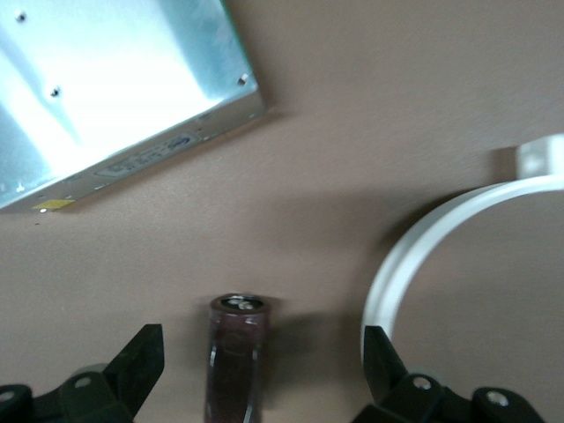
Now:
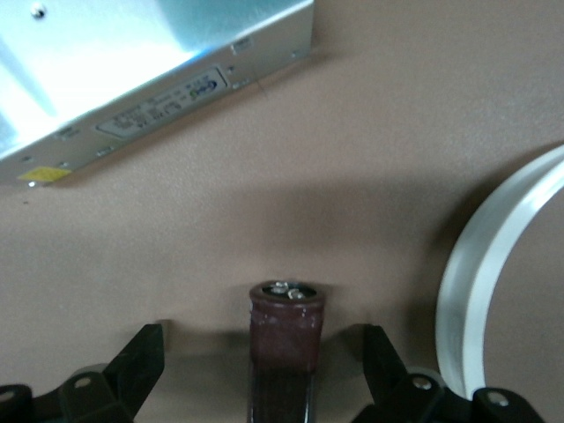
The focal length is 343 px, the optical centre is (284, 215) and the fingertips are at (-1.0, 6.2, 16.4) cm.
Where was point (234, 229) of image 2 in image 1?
[204, 251]
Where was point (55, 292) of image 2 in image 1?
[58, 296]
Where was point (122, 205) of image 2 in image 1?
[114, 229]
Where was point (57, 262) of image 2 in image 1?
[61, 272]
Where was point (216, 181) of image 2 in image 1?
[189, 211]
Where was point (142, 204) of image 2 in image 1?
[130, 229]
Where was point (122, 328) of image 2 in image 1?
[111, 327]
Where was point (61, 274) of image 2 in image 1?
[63, 282]
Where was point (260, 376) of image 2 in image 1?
[216, 367]
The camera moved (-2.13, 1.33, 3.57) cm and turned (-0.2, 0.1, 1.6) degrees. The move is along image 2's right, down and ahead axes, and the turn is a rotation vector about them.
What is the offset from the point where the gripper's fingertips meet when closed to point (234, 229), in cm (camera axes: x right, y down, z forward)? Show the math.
Match in image 1: (204, 251)
Lens distortion: small
Without the rotation = (204, 251) rotated by (0.2, -0.1, -1.6) degrees = (204, 252)
Shift in x = 204 - 234 = -30 px
Pixels from centre = 204 - 284 = -80 px
Depth = (focal length * move right - pixels from centre * move ahead) / shift = (343 * (-2.13) - (-80) * 3.57) / (-30) = (-730.59 - (-285.6)) / (-30) = -444.99 / (-30) = 14.8 cm
Right of the camera = (x - centre x) * depth / focal length = (234 - 284) * 14.8 / 343 = -2.2 cm
Down from the camera = (y - centre y) * depth / focal length = (229 - 215) * 14.8 / 343 = 0.6 cm
From the fingertips = (right, down, depth) - fingertips = (-2.2, 0.6, 14.8) - (-1.0, 6.2, 16.4) = (-1.2, -5.6, -1.6) cm
If I closed now, would that point be between the fingertips? no
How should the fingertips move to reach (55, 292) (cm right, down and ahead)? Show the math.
Match in image 1: (58, 296)
Lens distortion: small
Without the rotation = (58, 296) rotated by (0.2, -0.1, -1.6) degrees = (60, 301)
Shift in y = 301 - 292 = 9 px, too small to triangulate
Estimated depth: about 14.9 cm
Right of the camera: about -10.1 cm
Down from the camera: about 3.4 cm
From the fingertips = (right, down, depth) - fingertips = (-10.1, 3.4, 14.9) - (-1.0, 6.2, 16.4) = (-9.1, -2.8, -1.5) cm
If I closed now, would that point be between the fingertips? no
